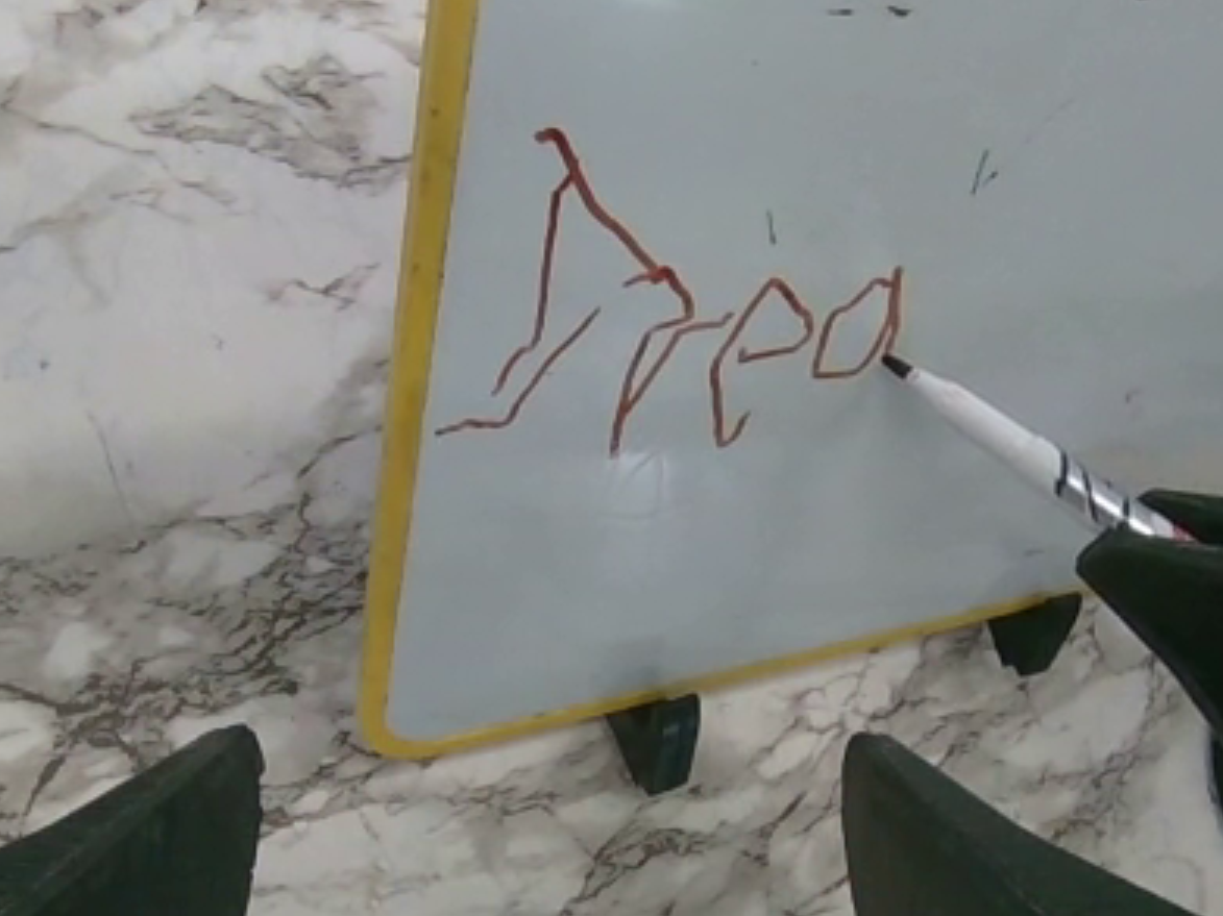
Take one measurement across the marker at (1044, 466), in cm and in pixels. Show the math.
True size ~ 6.5 cm
Endpoints: (882, 360), (1151, 537)
Size in the image = sqrt((1151 - 882)**2 + (537 - 360)**2) = 322 px
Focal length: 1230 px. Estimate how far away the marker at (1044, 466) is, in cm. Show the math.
Distance from the camera = focal length * true size / size in the image = 1230 * 6.5 / 322 = 24.8 cm
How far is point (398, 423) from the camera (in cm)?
21.1
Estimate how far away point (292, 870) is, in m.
0.30
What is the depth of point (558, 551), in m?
0.26
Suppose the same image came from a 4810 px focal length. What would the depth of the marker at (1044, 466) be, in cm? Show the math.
Distance from the camera = focal length * true size / size in the image = 4810 * 6.5 / 322 = 97.1 cm
